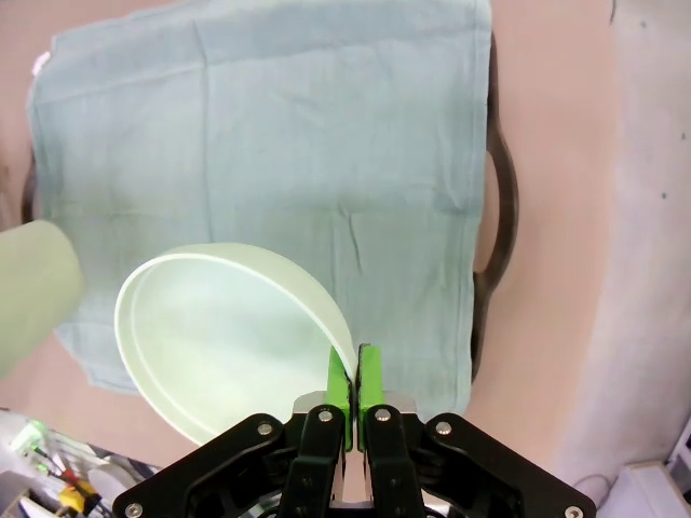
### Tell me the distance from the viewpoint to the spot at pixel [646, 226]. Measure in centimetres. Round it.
The spot at pixel [646, 226] sits about 109 centimetres away.

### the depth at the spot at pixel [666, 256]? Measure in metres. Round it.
The spot at pixel [666, 256] sits about 1.10 metres away.

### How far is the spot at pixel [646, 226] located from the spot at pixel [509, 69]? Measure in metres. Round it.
Best guess: 1.26 metres.

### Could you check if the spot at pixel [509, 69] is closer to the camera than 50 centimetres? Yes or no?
Yes

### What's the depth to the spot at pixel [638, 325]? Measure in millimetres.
The camera is 1189 millimetres from the spot at pixel [638, 325].

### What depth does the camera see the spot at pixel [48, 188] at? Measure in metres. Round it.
It's about 0.29 metres away.

